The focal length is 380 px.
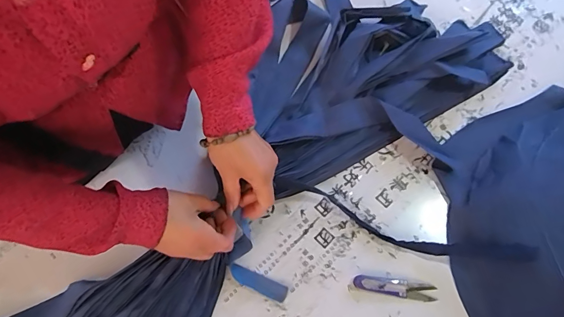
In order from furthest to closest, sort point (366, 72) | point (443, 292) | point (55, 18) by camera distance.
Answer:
1. point (366, 72)
2. point (443, 292)
3. point (55, 18)

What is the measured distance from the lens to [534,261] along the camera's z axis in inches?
18.32

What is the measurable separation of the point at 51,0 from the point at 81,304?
39.0 cm

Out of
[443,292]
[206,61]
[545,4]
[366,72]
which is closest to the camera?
[206,61]

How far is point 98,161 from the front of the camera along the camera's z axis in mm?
484

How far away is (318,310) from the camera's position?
1.618ft

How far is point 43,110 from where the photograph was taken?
11.91 inches

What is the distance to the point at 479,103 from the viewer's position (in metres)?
0.603

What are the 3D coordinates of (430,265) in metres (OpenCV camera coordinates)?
(0.196, 0.141, 0.513)

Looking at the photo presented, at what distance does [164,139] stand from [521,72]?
560 mm

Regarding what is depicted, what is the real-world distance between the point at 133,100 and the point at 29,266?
0.972 feet

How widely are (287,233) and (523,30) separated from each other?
0.504 m

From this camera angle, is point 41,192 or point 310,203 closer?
point 41,192

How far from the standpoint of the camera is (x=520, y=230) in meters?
0.489

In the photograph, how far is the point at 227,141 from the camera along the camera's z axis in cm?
40.6

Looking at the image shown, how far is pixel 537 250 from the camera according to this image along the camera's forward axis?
0.469 m

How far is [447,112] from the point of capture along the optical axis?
59.6 centimetres

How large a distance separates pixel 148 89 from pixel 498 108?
20.07 inches

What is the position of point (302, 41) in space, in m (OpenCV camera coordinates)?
(0.032, -0.188, 0.615)

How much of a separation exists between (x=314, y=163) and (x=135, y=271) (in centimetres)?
27.7

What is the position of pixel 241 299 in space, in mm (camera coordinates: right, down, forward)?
(-53, 186, 495)

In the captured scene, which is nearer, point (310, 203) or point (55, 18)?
point (55, 18)

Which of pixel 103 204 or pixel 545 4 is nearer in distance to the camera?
pixel 103 204
